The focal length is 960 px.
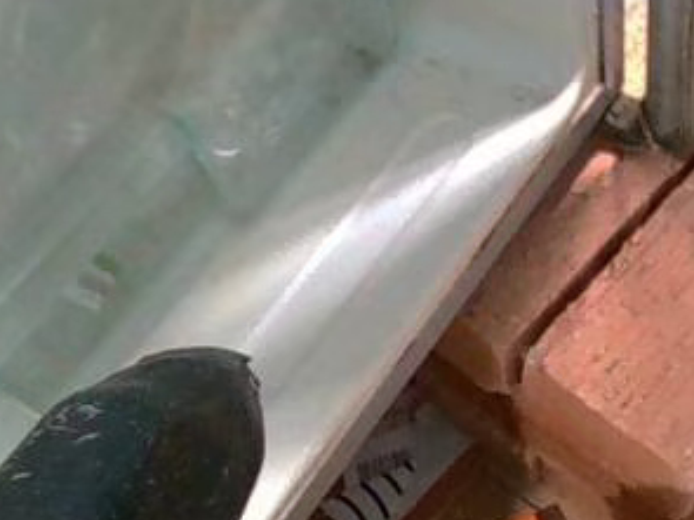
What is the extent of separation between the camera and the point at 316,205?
41.4 cm

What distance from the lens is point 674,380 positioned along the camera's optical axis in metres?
0.401

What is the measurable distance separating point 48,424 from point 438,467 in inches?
21.36

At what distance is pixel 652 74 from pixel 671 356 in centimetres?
12.3

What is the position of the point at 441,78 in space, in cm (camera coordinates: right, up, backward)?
(4.4, 8.1, -43.4)

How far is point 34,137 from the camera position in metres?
0.325

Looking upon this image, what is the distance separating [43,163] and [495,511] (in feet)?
1.185

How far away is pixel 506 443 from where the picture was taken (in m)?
0.542

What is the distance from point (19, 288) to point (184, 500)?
0.281m

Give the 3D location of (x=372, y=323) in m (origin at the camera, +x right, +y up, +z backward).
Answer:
(0.012, -0.025, -0.384)

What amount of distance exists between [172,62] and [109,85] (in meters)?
0.028

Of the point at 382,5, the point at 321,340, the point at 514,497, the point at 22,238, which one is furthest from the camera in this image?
the point at 514,497

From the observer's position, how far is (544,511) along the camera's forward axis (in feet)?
1.817

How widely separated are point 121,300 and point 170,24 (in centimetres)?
10.7

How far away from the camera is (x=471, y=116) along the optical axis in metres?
0.422

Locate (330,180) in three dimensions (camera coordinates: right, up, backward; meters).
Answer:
(-0.005, 0.034, -0.420)

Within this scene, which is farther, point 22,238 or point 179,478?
point 22,238

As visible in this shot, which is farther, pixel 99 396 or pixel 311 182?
pixel 311 182

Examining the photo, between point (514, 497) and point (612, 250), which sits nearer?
point (612, 250)

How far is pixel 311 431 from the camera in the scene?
366 mm

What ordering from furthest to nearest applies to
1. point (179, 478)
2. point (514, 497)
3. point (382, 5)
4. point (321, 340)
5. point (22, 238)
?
point (514, 497), point (382, 5), point (321, 340), point (22, 238), point (179, 478)

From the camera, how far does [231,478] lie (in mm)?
96

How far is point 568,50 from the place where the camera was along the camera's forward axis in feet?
1.329
